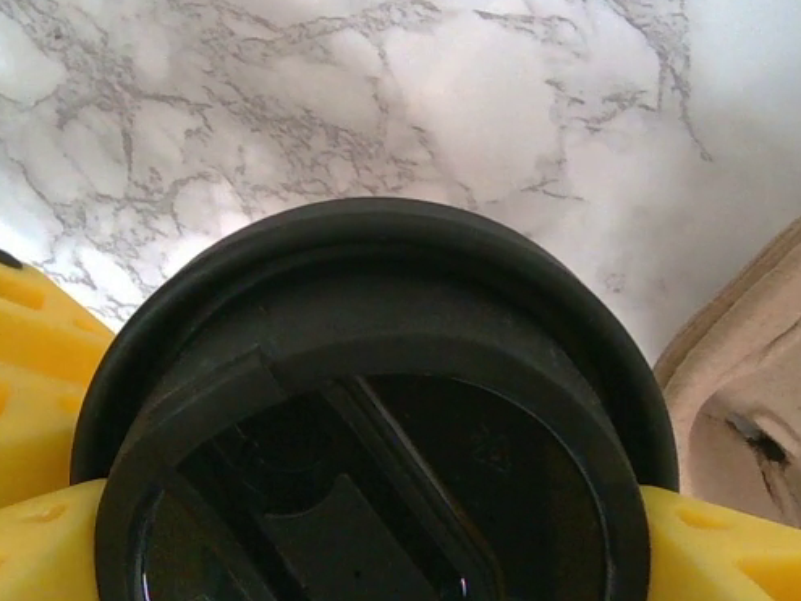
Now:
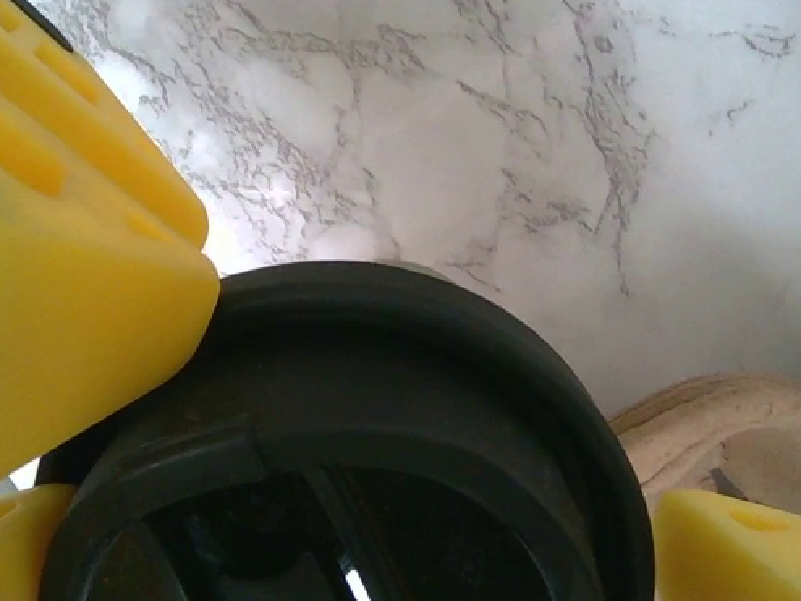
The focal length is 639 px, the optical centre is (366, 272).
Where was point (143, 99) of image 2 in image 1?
[188, 133]
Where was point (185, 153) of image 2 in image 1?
[241, 169]
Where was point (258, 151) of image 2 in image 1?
[308, 144]
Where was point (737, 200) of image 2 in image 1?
[793, 28]
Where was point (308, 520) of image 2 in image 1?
moved
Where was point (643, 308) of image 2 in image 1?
[731, 169]
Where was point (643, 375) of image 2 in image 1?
[752, 234]
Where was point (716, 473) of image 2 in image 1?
out of view
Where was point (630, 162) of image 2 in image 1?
[671, 30]
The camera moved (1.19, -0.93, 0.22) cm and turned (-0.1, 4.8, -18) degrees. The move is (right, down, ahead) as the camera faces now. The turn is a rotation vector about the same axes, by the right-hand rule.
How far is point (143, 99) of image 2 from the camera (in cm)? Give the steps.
Same point in image 1: (188, 133)
Lens distortion: small
Corrected for the turn = (188, 133) rotated by (0.1, -4.8, 18) degrees = (183, 71)
Disparity in x = 183 - 143 = 40 px
Pixels from centre = 183 - 366 = -183 px
Depth = (focal length * move right - pixels from centre * move ahead) / disparity = (639 * 1.19 - (-183) * 0.22) / 40 = (760.41 - (-40.26)) / 40 = 800.67 / 40 = 20.0 cm
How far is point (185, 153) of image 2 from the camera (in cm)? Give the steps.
Same point in image 1: (241, 169)
Lens distortion: small
Corrected for the turn = (241, 169) rotated by (0.1, -4.8, 18) degrees = (224, 123)
Disparity in x = 224 - 185 = 39 px
Pixels from centre = 224 - 366 = -142 px
Depth = (focal length * move right - pixels from centre * move ahead) / disparity = (639 * 1.19 - (-142) * 0.22) / 39 = (760.41 - (-31.24)) / 39 = 791.65 / 39 = 20.3 cm
